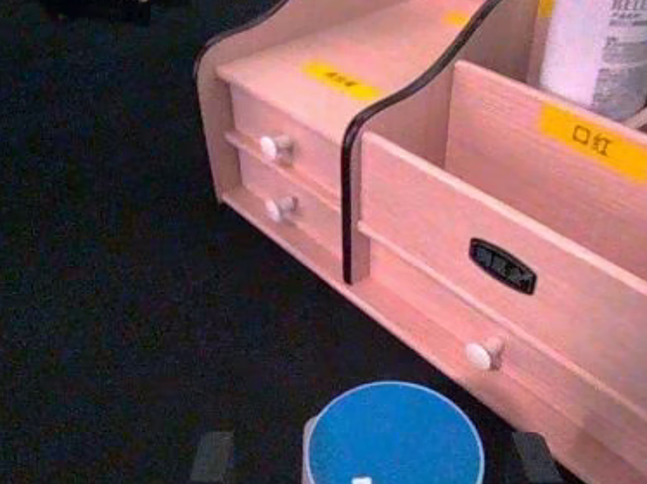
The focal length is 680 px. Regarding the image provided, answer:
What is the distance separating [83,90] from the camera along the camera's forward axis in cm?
51.9

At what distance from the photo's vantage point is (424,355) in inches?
11.90

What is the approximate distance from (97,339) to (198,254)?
7.1cm

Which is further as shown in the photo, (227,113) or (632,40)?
(227,113)

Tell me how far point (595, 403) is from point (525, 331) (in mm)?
36

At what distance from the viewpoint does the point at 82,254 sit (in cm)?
37.0

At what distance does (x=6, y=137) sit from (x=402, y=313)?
31.3 cm

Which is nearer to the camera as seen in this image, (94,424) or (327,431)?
(327,431)

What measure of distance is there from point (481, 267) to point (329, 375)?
0.086 meters

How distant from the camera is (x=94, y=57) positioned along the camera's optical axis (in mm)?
564

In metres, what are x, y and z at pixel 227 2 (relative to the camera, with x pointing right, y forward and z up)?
(-0.093, 0.661, 0.233)

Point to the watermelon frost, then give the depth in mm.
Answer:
(391, 464), 203 mm

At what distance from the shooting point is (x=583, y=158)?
0.269 metres

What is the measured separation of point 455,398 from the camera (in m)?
0.291

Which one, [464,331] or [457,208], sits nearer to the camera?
[457,208]

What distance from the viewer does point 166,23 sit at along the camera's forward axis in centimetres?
62.3

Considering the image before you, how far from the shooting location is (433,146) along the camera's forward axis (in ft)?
1.053

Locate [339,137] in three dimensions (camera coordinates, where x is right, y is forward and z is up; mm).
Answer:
(7, 297, 46)
